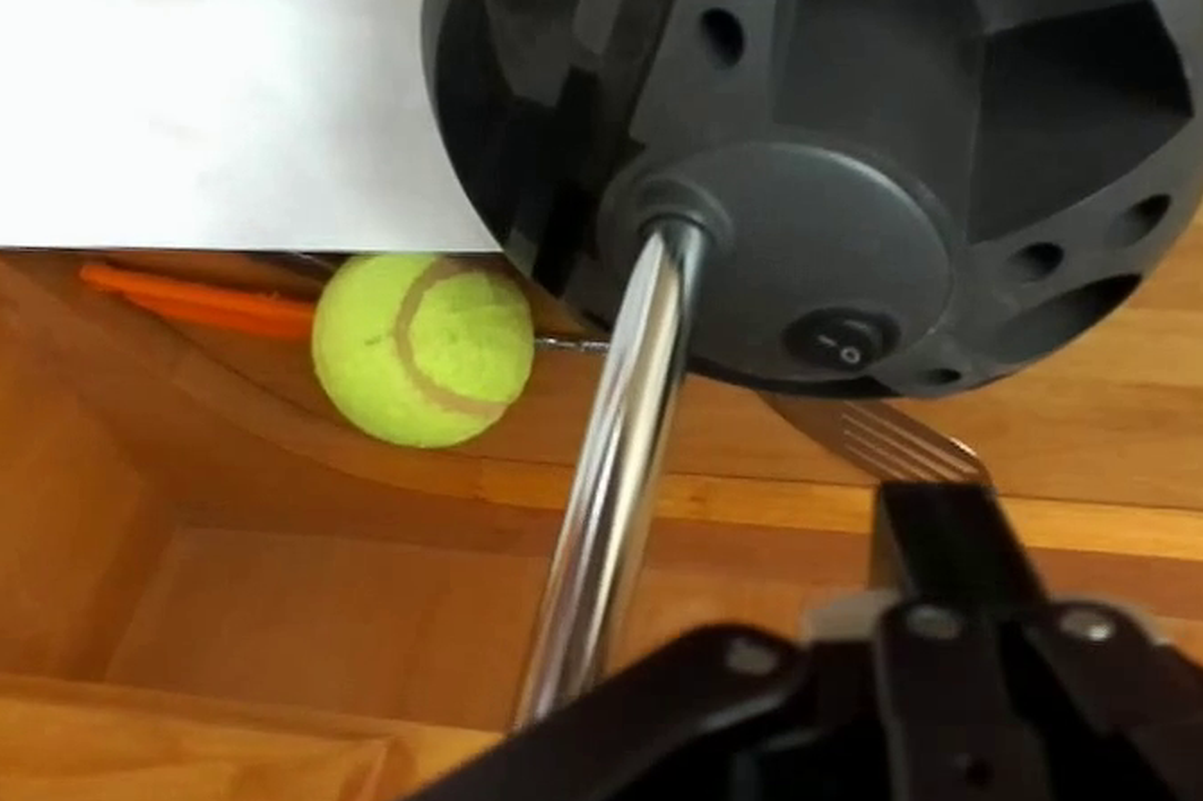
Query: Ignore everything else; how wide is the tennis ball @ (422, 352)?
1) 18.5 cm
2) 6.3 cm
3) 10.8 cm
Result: 2) 6.3 cm
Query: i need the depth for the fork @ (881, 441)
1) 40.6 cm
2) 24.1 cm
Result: 1) 40.6 cm
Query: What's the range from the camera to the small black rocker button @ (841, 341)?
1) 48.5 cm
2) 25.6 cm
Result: 2) 25.6 cm
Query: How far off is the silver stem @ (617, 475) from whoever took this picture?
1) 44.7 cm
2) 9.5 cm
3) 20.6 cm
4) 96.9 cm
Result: 3) 20.6 cm
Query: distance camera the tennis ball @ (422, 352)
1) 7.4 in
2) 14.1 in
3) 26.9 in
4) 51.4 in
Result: 2) 14.1 in
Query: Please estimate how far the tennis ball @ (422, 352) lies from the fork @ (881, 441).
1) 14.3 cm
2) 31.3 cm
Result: 1) 14.3 cm
